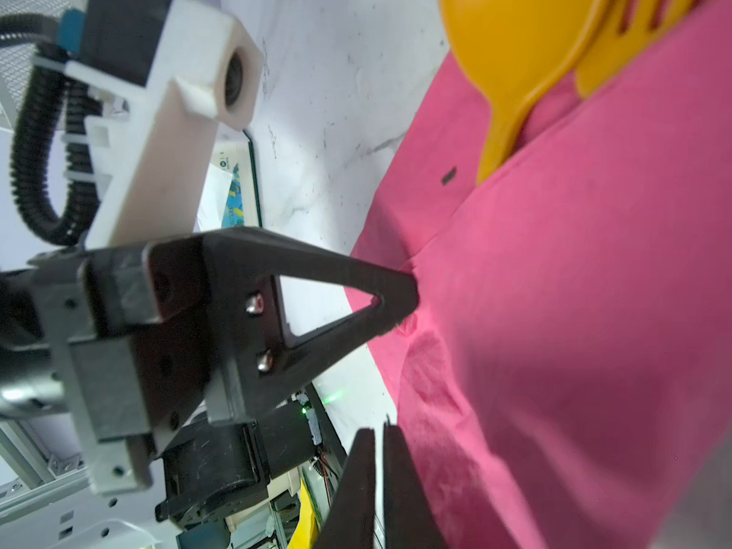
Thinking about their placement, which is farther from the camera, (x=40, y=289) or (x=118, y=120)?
(x=118, y=120)

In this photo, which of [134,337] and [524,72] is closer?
[524,72]

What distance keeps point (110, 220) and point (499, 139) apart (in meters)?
0.116

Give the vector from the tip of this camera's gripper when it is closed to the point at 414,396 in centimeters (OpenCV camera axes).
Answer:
(1.8, -0.3, 2.7)

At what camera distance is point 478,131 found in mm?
83

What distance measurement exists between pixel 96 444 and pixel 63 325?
0.032 metres

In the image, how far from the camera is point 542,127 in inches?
2.58

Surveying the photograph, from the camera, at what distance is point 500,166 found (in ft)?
0.237

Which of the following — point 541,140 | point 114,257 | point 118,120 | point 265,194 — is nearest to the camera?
point 541,140

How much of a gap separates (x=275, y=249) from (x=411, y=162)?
57 millimetres

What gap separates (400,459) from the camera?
0.078m

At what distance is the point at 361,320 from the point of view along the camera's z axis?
0.411 ft

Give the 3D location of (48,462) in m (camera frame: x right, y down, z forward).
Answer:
(-0.553, 0.307, 0.564)

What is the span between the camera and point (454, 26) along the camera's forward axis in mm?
74

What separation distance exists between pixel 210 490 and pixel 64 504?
0.382 feet

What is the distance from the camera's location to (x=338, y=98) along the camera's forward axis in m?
0.156

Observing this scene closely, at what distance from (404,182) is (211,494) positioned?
303 millimetres

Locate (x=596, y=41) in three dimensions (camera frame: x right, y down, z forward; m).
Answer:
(0.042, -0.040, 0.053)

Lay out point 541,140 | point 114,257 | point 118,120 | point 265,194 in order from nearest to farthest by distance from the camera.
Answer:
point 541,140 < point 114,257 < point 118,120 < point 265,194

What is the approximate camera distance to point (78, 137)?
112 mm

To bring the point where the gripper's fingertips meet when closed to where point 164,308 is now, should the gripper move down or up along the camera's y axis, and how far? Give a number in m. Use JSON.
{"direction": "up", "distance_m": 0.039}

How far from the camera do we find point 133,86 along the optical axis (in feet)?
0.323

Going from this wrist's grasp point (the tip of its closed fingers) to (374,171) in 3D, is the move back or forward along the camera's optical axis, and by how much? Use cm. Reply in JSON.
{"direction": "forward", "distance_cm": 4.7}

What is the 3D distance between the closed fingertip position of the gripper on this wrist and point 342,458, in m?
0.246

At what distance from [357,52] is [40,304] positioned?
134 millimetres

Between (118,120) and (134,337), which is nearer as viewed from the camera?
(134,337)

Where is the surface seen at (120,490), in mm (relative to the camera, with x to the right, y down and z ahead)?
(-69, 57, 91)
